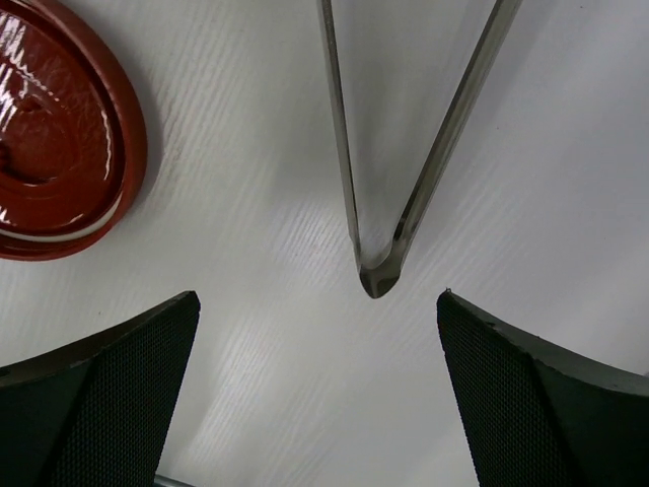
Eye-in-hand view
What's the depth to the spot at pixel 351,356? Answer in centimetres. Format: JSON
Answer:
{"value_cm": 23.4}
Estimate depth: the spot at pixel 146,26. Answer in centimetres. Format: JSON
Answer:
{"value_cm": 15.7}
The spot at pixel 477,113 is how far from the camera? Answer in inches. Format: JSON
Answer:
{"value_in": 6.8}
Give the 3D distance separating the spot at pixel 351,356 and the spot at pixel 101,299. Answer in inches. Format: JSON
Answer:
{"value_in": 5.6}
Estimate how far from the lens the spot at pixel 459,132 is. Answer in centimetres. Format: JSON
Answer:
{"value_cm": 17.5}
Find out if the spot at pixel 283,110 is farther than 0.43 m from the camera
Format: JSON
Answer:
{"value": false}
